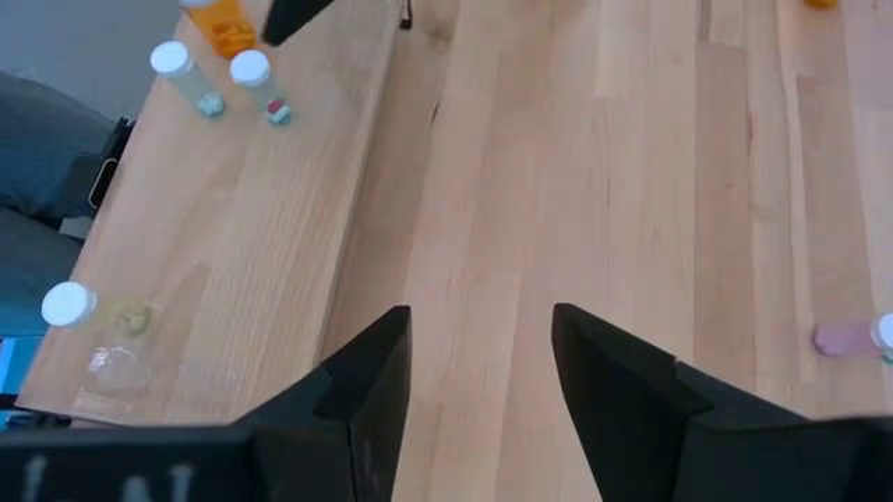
How far does the hand need to go straight ahead to be even with the pink bottle (centimetres)? Format: JSON
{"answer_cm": 17.6}

sideways + vertical offset from gripper axis to the pink bottle
(Unit: centimetres) Format: JSON Positive means right and down.
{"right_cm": 27.8, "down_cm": 11.3}

How far is the white cap at pixel <70, 300> laterally from where the fingertips are (centimetres)? Format: JSON Positive means right.
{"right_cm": -23.6}

How far does the white cap at pixel <70, 300> lie from the point of view of this shot (centimetres)? Format: JSON
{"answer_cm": 26.6}

